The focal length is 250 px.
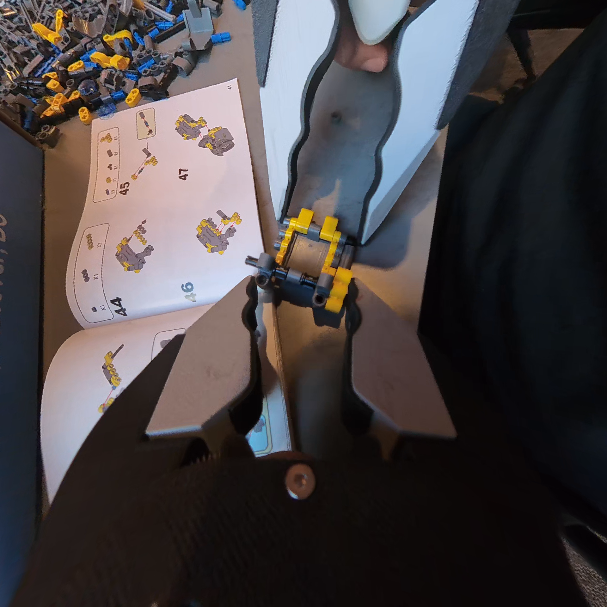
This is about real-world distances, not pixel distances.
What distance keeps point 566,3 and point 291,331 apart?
14.80 inches

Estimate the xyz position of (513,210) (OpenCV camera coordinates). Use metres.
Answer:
(0.112, -0.050, 0.136)

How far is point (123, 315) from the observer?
16.2 centimetres

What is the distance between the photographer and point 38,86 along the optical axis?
8.80 inches

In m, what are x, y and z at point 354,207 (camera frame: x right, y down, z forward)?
(0.033, -0.063, 0.166)

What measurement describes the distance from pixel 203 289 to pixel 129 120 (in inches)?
6.61

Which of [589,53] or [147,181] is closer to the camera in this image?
[589,53]

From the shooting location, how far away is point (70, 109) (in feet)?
0.70

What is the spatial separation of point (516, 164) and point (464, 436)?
15.3 cm

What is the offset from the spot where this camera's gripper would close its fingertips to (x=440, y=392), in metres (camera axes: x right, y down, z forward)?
(0.039, 0.040, -0.081)

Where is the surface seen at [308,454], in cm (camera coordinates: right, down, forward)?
(0.3, 8.1, 13.6)

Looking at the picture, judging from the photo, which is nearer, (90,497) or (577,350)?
(90,497)

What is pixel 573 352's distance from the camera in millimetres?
113

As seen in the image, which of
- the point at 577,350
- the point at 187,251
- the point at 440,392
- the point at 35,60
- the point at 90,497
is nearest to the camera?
the point at 90,497

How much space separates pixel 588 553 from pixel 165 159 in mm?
568

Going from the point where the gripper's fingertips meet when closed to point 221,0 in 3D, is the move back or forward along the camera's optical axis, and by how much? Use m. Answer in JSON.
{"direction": "forward", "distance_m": 0.072}

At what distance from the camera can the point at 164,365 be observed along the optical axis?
3.13 inches

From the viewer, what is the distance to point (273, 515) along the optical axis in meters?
0.04

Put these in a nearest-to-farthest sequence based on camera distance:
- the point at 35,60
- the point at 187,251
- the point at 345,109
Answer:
the point at 187,251
the point at 345,109
the point at 35,60

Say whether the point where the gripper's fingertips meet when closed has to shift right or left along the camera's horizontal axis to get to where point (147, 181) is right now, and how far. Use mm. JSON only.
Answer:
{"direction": "left", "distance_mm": 114}

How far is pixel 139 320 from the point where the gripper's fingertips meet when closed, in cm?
10.4

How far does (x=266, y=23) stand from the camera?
0.11 metres

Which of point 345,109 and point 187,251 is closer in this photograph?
point 187,251

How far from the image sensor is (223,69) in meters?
0.21

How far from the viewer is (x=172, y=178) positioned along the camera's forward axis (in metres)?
0.18

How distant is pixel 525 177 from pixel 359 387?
5.80 inches

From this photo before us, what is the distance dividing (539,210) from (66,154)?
32.8 cm
